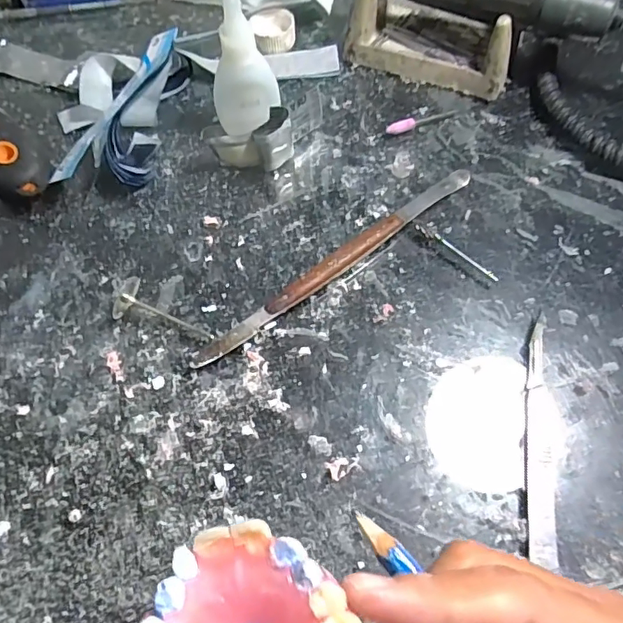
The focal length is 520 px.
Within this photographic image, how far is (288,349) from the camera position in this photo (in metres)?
0.24

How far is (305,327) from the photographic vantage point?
0.25 metres

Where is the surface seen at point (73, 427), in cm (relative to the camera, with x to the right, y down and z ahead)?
(-10.4, 5.1, 22.7)

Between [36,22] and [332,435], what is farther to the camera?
[36,22]

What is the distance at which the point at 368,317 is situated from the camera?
24.9 centimetres

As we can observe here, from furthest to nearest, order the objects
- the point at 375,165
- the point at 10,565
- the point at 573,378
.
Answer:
the point at 375,165 > the point at 573,378 > the point at 10,565

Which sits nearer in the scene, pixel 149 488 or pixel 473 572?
pixel 473 572

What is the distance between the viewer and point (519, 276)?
0.26m

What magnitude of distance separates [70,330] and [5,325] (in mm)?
33

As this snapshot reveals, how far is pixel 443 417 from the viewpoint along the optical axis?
8.89 inches

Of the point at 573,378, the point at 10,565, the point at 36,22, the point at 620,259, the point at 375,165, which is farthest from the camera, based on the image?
the point at 36,22

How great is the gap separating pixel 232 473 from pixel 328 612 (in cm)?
10.4

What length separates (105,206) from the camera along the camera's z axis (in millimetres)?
283

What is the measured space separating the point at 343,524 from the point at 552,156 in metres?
0.23

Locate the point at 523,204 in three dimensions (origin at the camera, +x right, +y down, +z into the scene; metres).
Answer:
(0.114, -0.058, 0.280)

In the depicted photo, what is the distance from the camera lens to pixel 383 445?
22.0 centimetres

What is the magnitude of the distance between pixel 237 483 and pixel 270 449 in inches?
0.77

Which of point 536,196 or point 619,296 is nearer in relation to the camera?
point 619,296

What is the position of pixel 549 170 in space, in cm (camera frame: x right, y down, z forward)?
(13.2, -7.8, 28.7)

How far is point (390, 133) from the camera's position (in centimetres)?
30.0

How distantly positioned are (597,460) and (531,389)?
3.7 centimetres

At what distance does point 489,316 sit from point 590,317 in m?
0.05

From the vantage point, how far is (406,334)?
0.802ft
